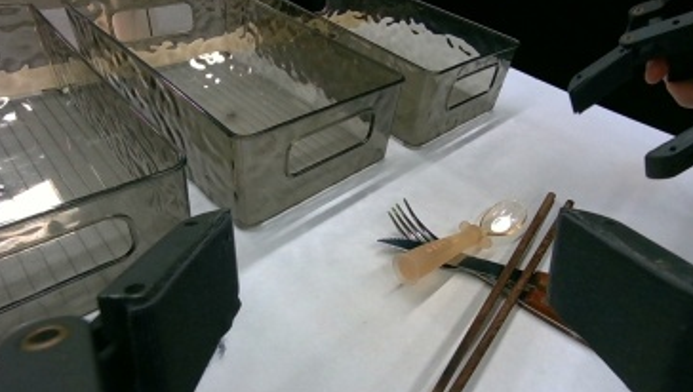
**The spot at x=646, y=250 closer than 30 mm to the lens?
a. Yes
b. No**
b

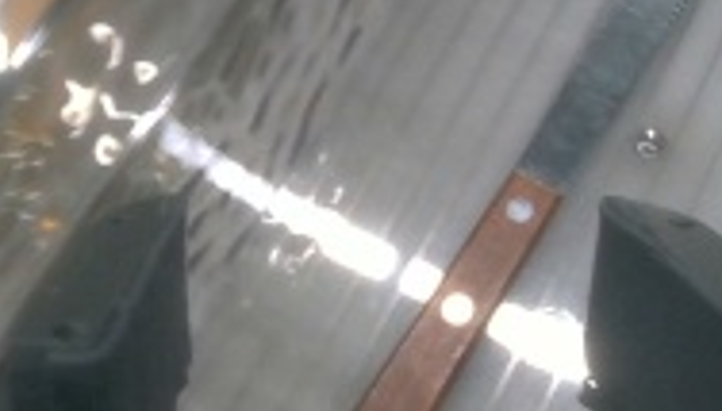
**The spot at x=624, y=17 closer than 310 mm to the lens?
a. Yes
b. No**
a

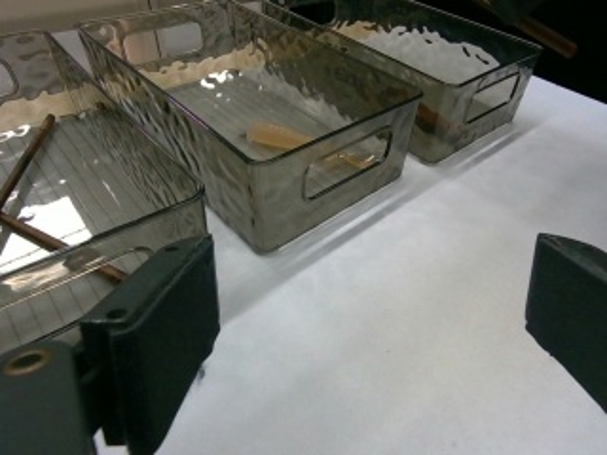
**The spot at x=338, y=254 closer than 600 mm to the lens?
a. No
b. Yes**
b

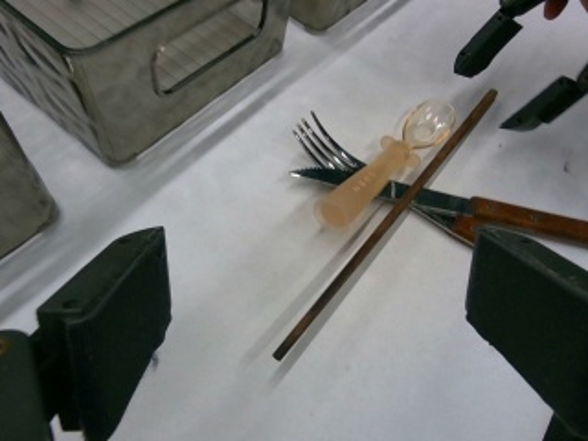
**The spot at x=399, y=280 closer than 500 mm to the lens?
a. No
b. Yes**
b

